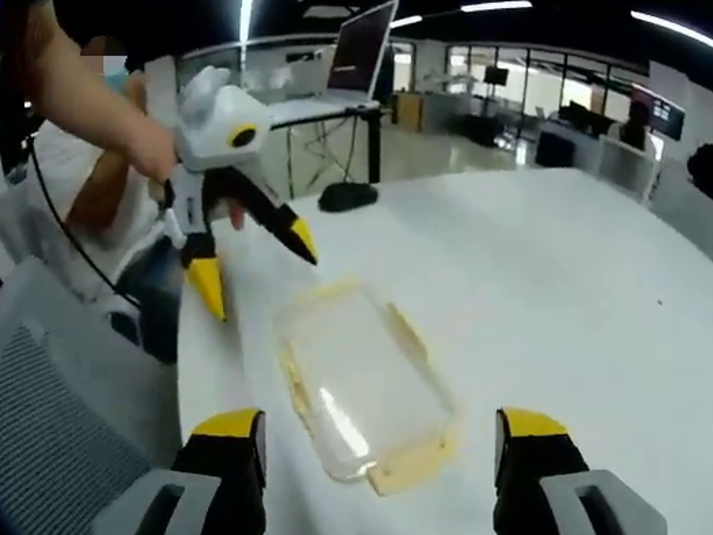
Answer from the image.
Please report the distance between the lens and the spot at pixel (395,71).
The camera is 4610 mm from the spot at pixel (395,71).

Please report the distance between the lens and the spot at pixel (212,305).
The camera is 201 mm from the spot at pixel (212,305).

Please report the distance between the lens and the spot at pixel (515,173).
The camera is 659 mm from the spot at pixel (515,173).

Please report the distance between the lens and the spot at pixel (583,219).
The camera is 458 mm from the spot at pixel (583,219).

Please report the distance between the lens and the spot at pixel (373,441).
The camera is 176 mm from the spot at pixel (373,441).

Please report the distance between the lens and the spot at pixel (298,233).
The camera is 277 mm from the spot at pixel (298,233).

